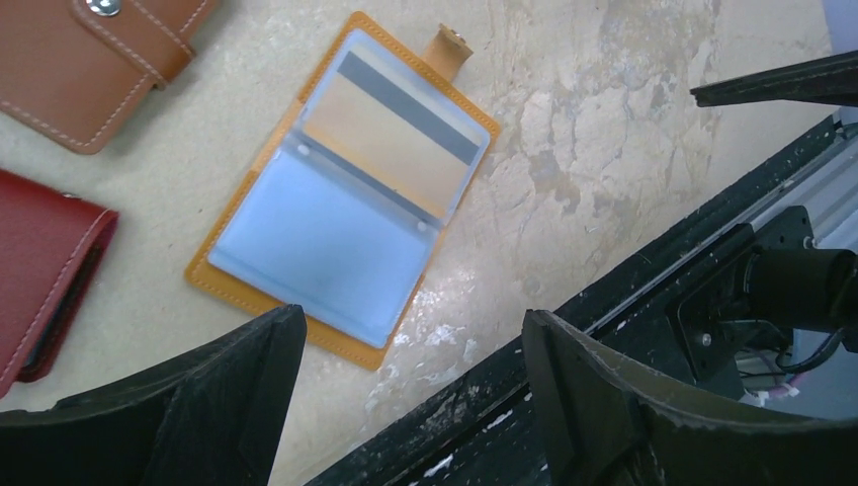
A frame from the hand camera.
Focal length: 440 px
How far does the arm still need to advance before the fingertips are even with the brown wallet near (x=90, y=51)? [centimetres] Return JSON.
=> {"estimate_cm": 8.2}
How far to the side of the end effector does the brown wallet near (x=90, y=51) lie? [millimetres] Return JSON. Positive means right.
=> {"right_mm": -123}
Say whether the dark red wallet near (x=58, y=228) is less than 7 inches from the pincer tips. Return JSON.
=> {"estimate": true}
